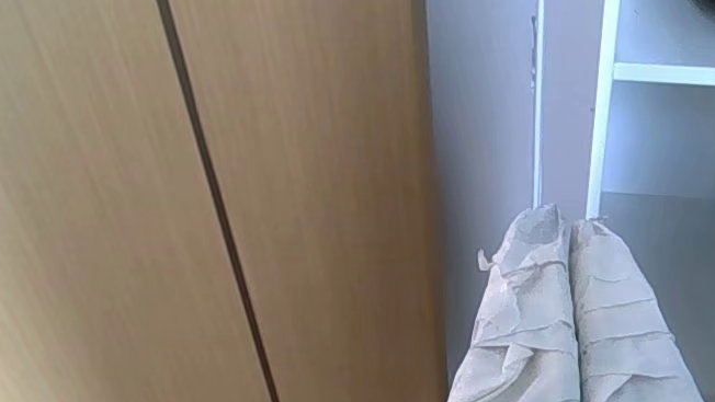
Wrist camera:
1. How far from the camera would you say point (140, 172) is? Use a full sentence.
The distance between the lens and point (140, 172) is 55.1 cm.
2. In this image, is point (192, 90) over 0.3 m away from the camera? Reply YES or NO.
YES
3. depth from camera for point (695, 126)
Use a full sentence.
The distance from the camera to point (695, 126) is 119.0 cm.
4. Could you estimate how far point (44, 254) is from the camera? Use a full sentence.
Measured from the camera, point (44, 254) is 63.2 cm away.
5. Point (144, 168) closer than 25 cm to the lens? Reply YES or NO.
NO
